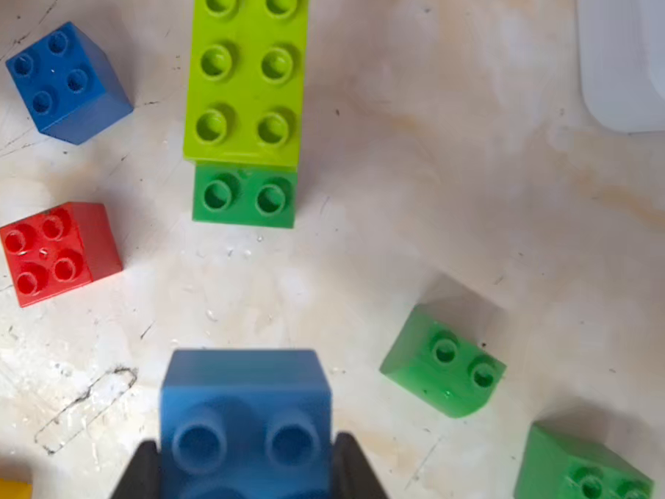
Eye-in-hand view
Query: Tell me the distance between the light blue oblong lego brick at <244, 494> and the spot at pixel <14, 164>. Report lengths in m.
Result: It comes to 0.198 m.
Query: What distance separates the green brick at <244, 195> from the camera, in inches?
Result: 5.8 in from the camera.
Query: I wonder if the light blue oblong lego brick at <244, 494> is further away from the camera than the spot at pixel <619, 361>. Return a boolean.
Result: False
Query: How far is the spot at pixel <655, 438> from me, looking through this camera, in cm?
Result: That's 25.0 cm.
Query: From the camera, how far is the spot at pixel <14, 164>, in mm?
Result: Looks like 209 mm.
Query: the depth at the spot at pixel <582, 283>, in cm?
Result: About 24.3 cm from the camera.
